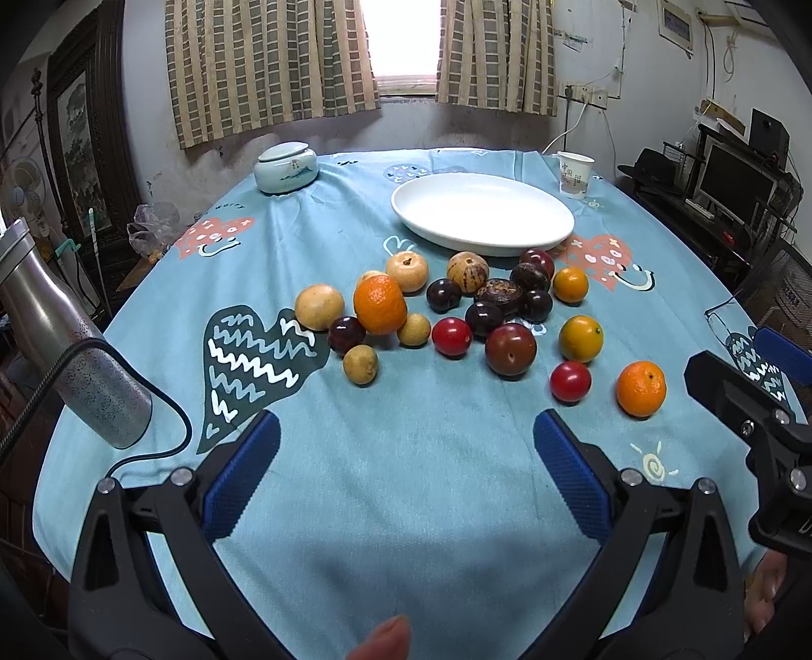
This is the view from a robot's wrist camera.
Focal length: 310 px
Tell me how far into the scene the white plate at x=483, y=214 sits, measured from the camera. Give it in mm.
429 millimetres, roughly.
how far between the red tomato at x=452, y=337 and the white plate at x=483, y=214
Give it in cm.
It comes to 27 centimetres.
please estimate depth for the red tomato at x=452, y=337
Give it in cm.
24 centimetres, roughly.
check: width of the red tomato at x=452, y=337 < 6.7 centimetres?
yes
